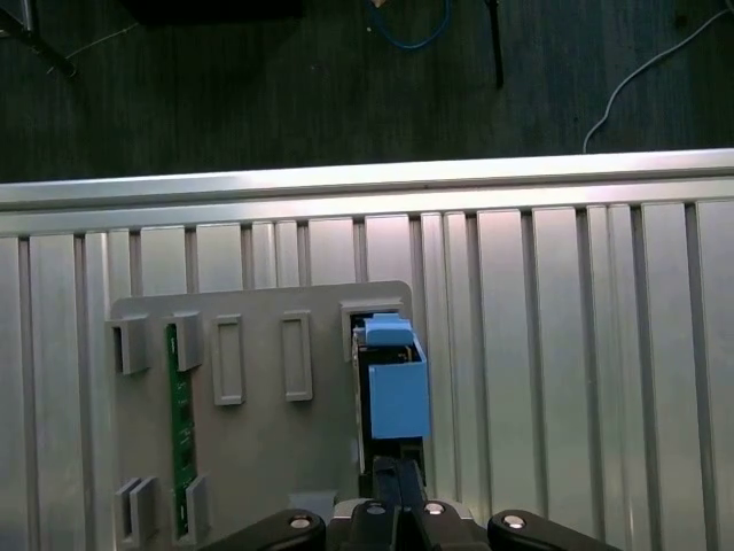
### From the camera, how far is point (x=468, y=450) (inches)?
~12.5 inches

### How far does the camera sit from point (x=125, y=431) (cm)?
~30.8 centimeters

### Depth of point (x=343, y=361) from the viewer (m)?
~0.309 meters

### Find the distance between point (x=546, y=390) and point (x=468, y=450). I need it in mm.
~69 millimeters

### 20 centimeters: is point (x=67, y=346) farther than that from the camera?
yes

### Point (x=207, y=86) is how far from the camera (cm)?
~114.2 centimeters

